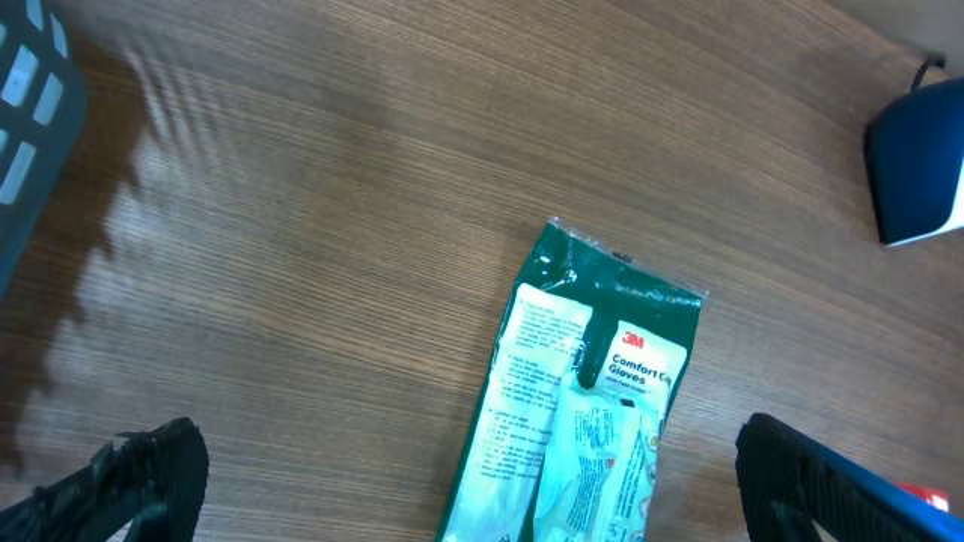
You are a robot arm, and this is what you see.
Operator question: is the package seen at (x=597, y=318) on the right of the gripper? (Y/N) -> Y
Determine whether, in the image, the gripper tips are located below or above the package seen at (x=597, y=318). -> below
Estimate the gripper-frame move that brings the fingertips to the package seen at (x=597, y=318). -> right: 7.3 centimeters, down: 9.3 centimeters, forward: 19.9 centimeters
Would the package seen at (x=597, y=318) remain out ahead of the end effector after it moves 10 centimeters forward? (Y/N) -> Y
